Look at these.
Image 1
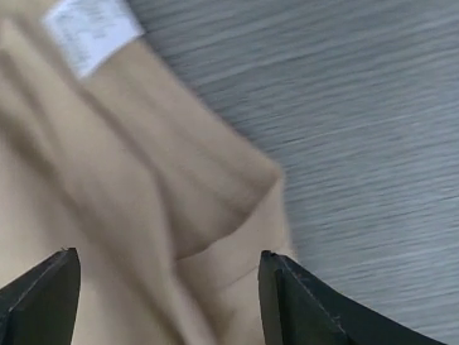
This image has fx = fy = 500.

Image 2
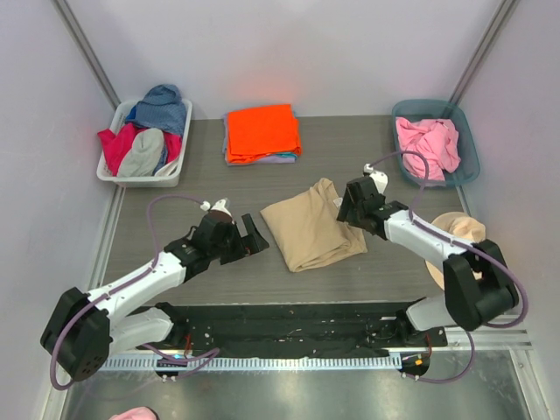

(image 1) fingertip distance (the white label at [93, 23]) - 100 mm
